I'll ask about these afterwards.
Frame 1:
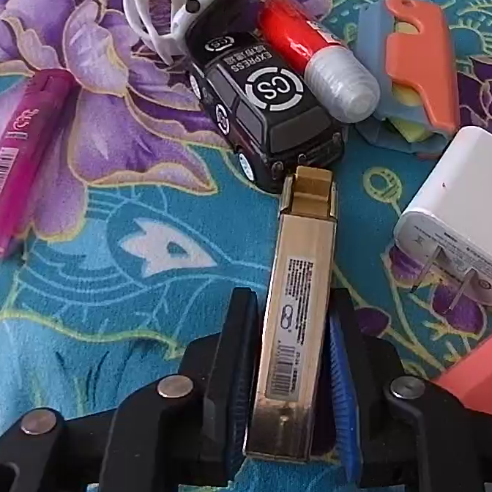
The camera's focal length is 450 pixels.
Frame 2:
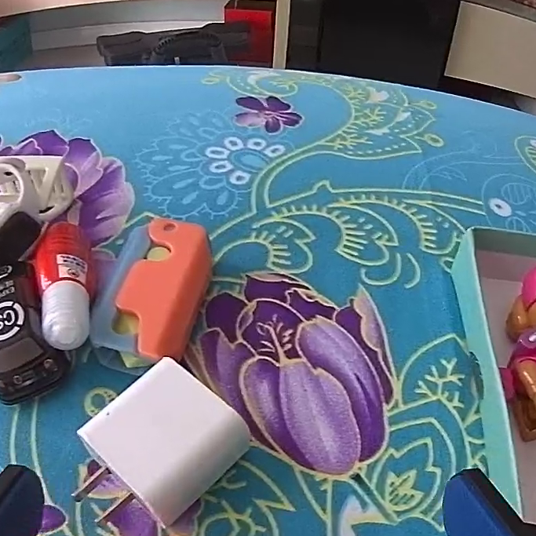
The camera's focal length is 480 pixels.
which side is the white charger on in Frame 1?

right

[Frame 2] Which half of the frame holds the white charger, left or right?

left

